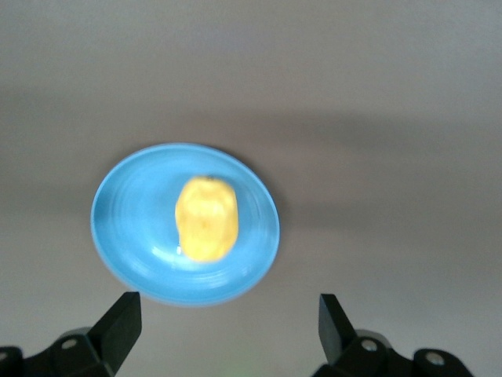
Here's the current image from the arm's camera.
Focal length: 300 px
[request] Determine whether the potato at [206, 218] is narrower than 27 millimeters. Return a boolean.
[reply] False
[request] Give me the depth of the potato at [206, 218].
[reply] Approximately 28.4 centimeters.
